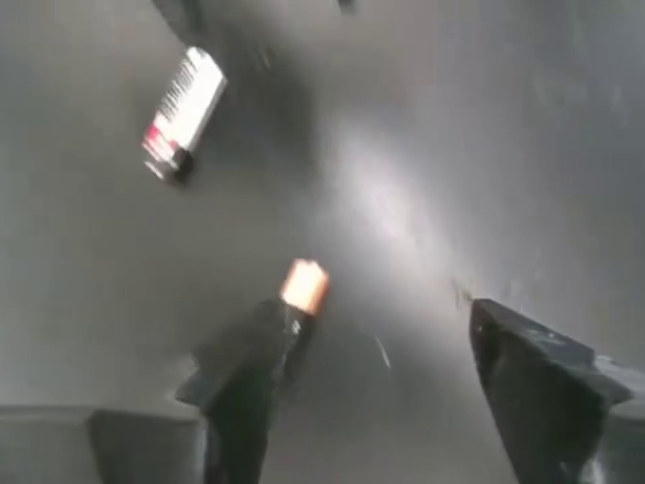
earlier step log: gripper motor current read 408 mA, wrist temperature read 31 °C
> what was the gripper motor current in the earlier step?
408 mA
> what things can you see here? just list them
two batteries, dark gripper fingers, grey surface
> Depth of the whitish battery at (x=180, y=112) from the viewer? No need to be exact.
about 17 cm
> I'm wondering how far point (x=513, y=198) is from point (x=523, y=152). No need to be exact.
about 2 cm
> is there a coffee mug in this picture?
no, there's no coffee mug in view.
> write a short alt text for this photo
blurry gripper view of a dark, shiny surface
